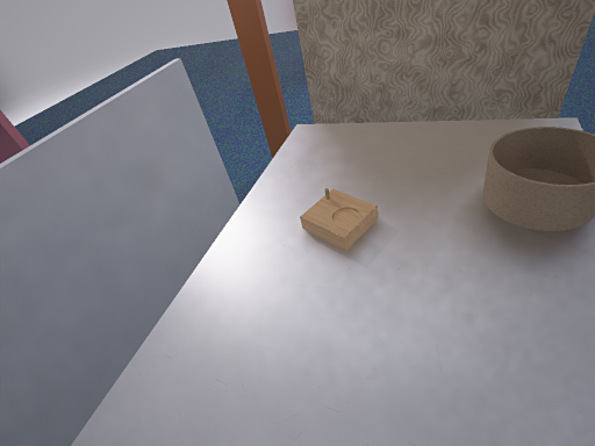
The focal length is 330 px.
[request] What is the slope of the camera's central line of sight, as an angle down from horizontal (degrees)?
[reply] 41 degrees
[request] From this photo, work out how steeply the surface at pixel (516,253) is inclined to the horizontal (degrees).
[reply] 0 degrees
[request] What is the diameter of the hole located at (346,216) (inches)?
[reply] 1.7 inches
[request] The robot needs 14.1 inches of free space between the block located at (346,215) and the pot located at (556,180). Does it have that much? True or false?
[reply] false
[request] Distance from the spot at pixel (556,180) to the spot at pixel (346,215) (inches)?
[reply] 13.1 inches
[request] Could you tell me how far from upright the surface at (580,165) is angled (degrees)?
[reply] 3 degrees
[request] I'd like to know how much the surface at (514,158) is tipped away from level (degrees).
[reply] 87 degrees
